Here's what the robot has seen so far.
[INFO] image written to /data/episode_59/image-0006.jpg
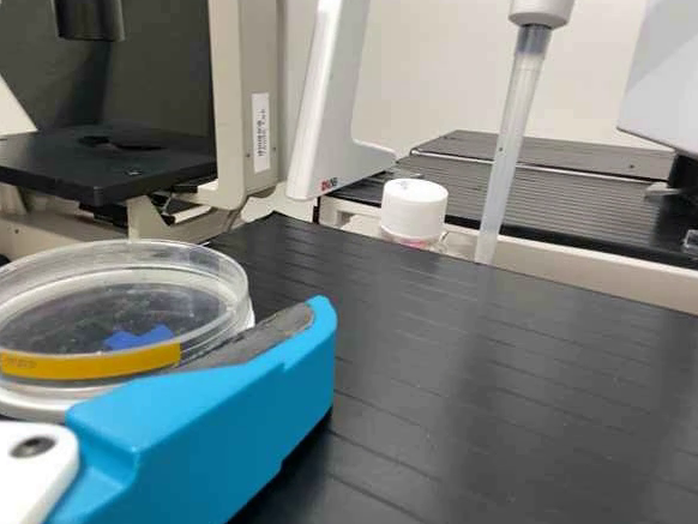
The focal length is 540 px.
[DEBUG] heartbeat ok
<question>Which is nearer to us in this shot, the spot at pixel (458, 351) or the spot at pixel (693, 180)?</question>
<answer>the spot at pixel (458, 351)</answer>
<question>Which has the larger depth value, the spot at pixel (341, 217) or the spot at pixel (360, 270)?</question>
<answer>the spot at pixel (341, 217)</answer>
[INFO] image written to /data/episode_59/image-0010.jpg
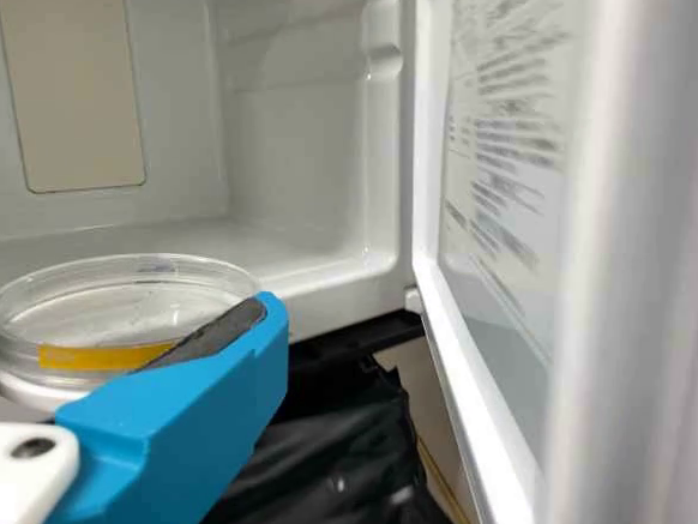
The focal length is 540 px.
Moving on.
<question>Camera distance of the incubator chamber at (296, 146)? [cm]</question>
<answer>43 cm</answer>
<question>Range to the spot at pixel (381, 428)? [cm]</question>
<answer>34 cm</answer>
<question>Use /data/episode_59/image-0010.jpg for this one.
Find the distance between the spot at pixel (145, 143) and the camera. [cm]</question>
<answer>49 cm</answer>
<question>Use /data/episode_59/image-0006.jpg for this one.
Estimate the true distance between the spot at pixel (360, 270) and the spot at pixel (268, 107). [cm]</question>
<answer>17 cm</answer>
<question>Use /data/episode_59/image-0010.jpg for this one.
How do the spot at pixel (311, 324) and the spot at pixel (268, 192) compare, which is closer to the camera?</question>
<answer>the spot at pixel (311, 324)</answer>
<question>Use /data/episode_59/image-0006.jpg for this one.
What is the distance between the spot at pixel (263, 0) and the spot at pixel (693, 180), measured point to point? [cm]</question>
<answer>40 cm</answer>
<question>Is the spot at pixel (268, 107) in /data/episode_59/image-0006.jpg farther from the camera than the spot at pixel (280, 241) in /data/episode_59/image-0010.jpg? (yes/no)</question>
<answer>no</answer>
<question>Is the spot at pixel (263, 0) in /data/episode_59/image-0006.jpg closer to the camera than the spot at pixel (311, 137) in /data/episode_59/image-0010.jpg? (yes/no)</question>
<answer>yes</answer>
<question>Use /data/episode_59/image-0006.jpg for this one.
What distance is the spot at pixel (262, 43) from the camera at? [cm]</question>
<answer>36 cm</answer>
